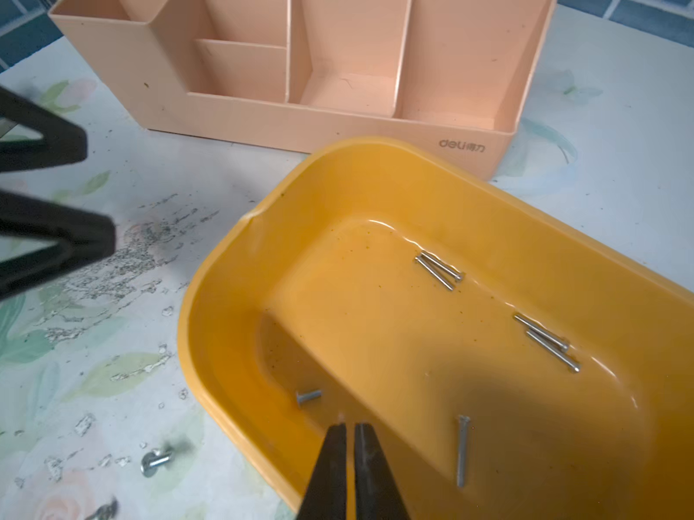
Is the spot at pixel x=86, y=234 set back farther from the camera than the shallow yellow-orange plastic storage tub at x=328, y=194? no
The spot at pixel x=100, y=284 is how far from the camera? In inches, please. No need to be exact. That's 9 inches.
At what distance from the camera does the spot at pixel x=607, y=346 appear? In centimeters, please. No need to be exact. Maybe 17 centimeters.
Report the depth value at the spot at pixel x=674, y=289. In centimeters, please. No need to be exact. That's 13 centimeters.
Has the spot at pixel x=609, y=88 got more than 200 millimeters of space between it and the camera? yes
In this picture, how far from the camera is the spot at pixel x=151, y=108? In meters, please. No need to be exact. Its depth is about 0.26 meters.
